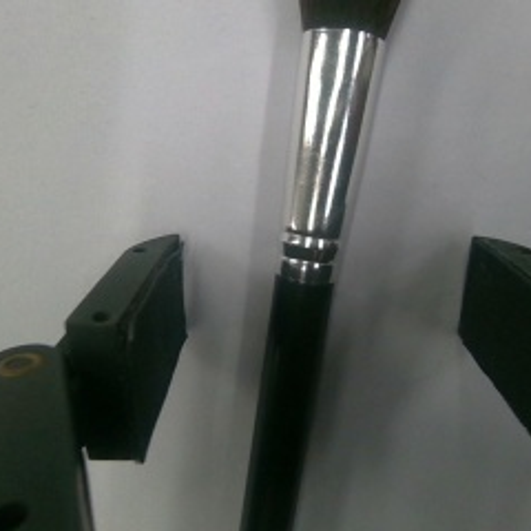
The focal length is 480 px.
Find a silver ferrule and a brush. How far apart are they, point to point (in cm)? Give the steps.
Silver ferrule: at (339, 63), depth ~ 8.8 cm
Brush: at (346, 27), depth ~ 8.6 cm
Gap across the image ~ 0.5 cm
Depth gap = 8.8 - 8.6 = 0.2 cm
Total distance = sqrt(gap across the image**2 + depth gap**2) = sqrt(0.5**2 + 0.2**2) = 0.5 cm
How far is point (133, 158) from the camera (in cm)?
10.2
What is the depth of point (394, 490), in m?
0.115
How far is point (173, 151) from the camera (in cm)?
10.1
